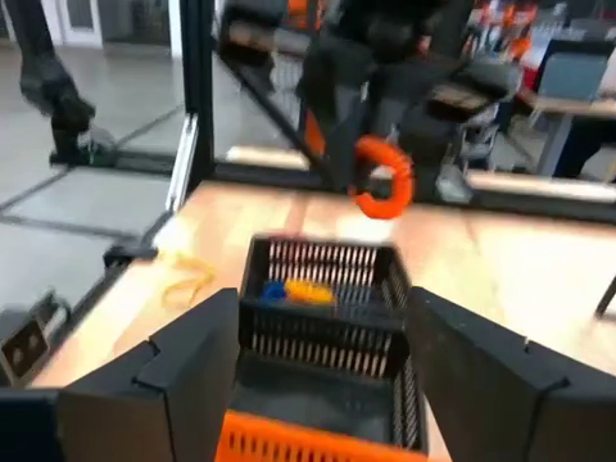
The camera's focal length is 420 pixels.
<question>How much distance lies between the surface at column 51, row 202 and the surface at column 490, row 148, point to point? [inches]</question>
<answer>about 96.6 inches</answer>
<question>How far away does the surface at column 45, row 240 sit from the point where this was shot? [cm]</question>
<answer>about 196.6 centimeters</answer>
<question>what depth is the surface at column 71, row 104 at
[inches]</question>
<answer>about 26.2 inches</answer>
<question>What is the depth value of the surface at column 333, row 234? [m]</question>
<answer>about 0.578 meters</answer>
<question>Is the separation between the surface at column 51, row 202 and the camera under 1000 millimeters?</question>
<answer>nope</answer>
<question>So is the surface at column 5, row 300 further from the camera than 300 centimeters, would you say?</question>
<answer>nope</answer>
